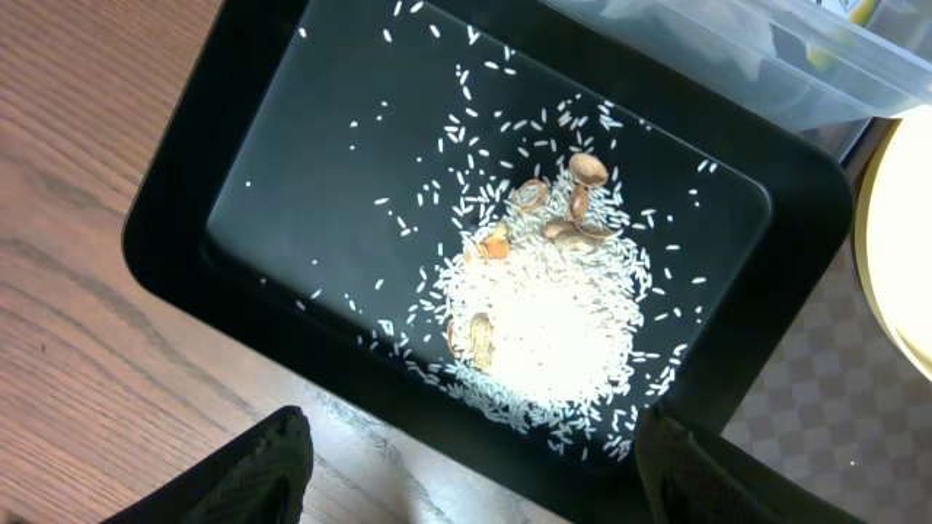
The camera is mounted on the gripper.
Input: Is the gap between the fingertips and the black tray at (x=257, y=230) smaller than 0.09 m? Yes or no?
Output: no
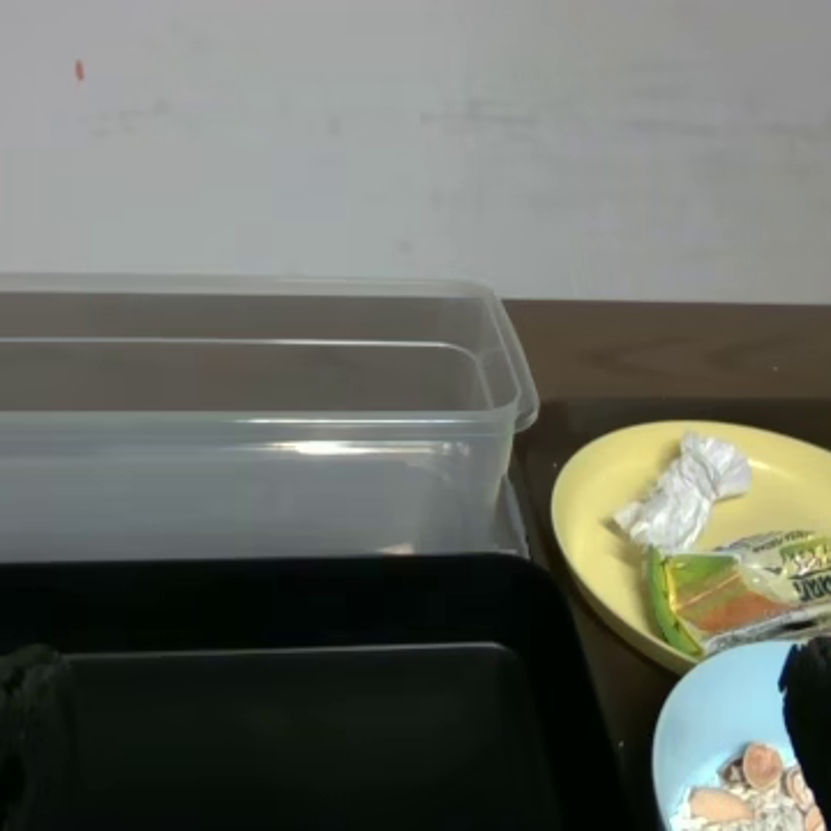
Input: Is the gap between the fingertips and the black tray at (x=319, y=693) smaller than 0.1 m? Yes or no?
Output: no
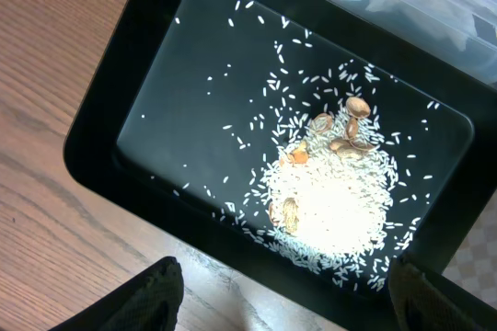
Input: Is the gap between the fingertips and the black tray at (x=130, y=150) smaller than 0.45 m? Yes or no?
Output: yes
